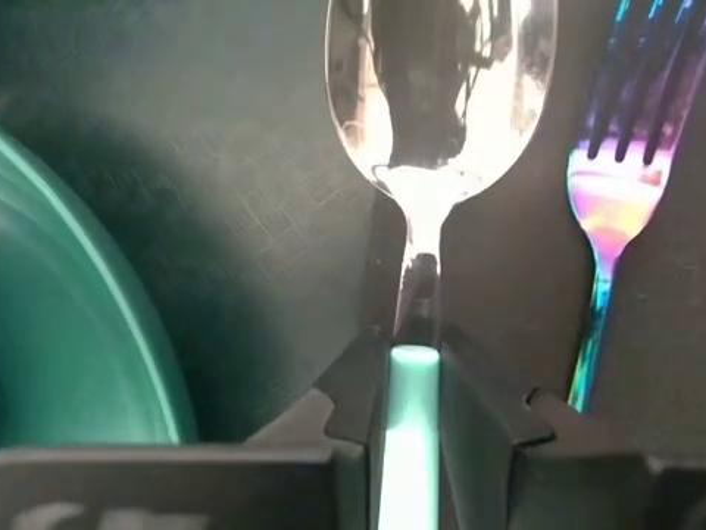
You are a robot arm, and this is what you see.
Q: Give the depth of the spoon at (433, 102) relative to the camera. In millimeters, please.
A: I'd estimate 92 mm.
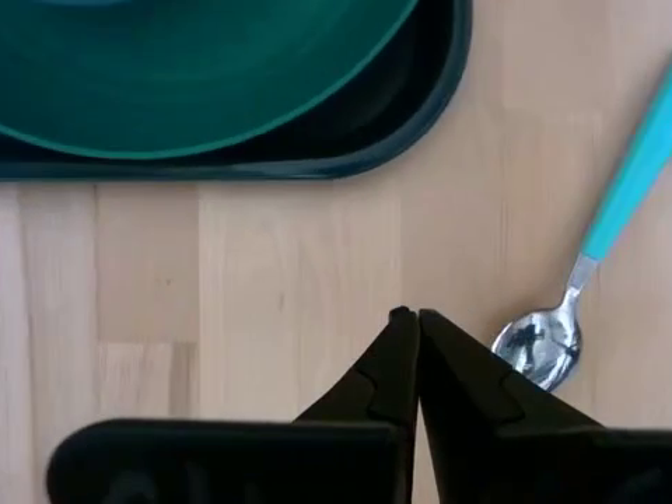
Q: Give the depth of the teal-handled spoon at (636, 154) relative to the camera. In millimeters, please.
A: I'd estimate 197 mm.
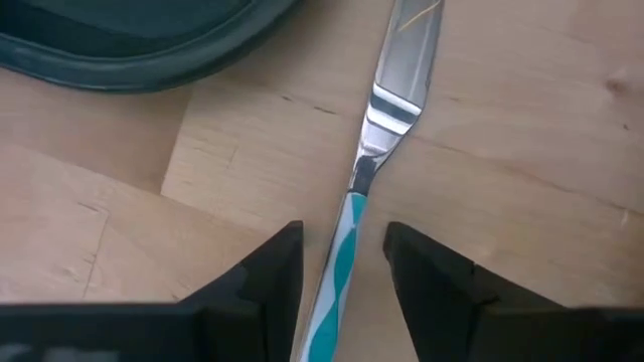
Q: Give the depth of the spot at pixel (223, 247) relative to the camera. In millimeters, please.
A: I'd estimate 109 mm.
